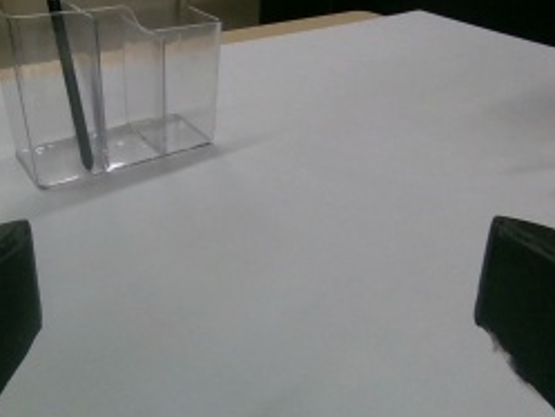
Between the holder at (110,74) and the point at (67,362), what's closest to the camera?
The point at (67,362)

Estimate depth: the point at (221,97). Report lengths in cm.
About 42 centimetres

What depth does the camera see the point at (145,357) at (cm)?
About 19 centimetres

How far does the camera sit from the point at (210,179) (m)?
About 0.31 metres

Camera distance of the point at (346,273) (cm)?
About 25 centimetres

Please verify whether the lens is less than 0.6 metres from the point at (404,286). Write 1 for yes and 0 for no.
1

